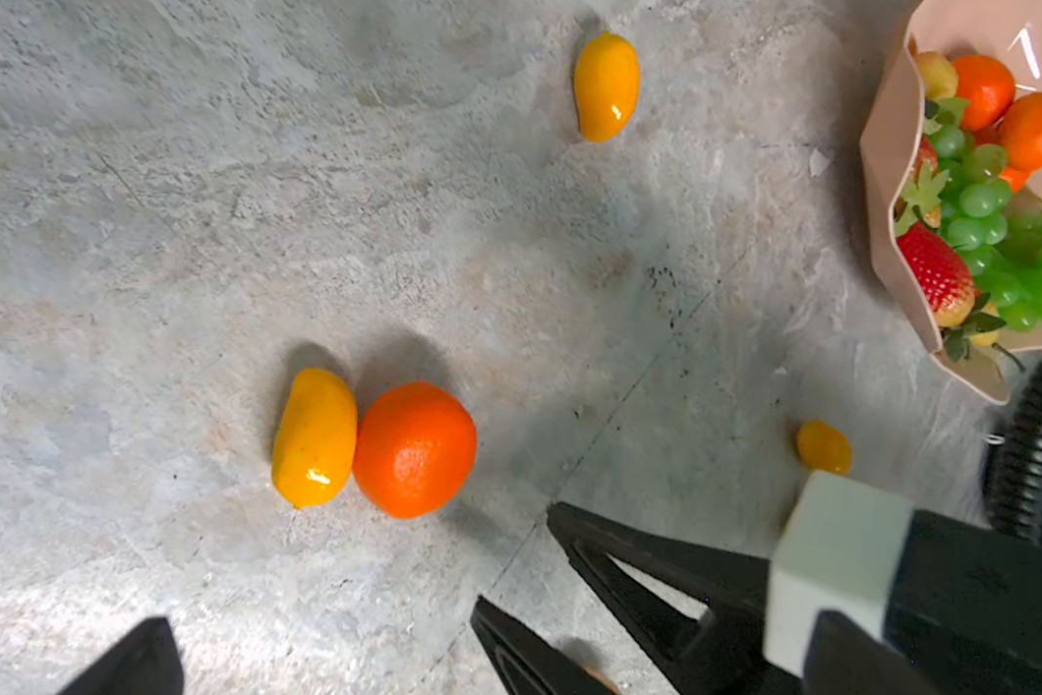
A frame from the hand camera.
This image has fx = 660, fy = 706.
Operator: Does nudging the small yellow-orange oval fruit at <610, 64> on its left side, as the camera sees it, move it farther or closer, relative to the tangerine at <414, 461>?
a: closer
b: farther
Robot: b: farther
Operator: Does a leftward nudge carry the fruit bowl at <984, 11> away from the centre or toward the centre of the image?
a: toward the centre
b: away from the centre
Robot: a: toward the centre
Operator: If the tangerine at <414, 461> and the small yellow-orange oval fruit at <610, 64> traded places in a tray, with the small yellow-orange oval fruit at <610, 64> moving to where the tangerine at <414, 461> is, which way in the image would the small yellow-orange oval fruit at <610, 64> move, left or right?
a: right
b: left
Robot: b: left
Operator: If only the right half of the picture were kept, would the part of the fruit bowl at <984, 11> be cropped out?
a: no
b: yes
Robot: a: no
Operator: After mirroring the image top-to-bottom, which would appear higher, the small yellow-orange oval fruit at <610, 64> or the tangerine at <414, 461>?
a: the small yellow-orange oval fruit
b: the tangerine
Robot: b: the tangerine
